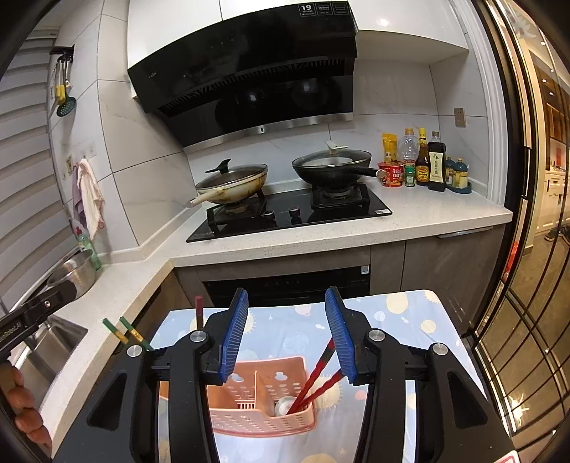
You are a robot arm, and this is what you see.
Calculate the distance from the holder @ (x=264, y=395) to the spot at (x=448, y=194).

966 mm

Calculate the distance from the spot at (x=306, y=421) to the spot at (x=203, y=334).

251 mm

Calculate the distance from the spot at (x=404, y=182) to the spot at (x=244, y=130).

816 mm

